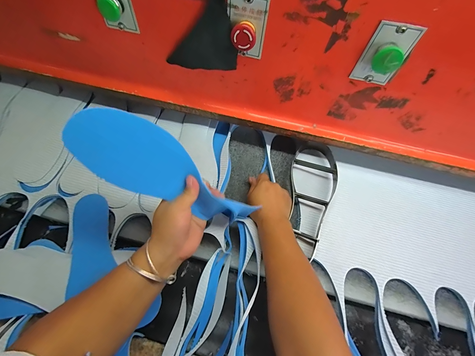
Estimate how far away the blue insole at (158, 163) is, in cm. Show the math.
Opposite edges: (65, 123), (257, 208)
Real span ≈ 29.4 cm
Span in pixels = sqrt((257 - 65)^2 + (208 - 123)^2) = 210 px
Focal length ≈ 230 px
Depth = focal length * real span / span in pixels = 230 * 29.4 / 210 = 32.2 cm
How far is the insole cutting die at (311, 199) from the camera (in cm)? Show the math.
Opposite edges: (310, 141), (310, 261)
Real span ≈ 24.9 cm
Span in pixels = 261 - 141 = 120 px
Depth = focal length * real span / span in pixels = 230 * 24.9 / 120 = 47.7 cm
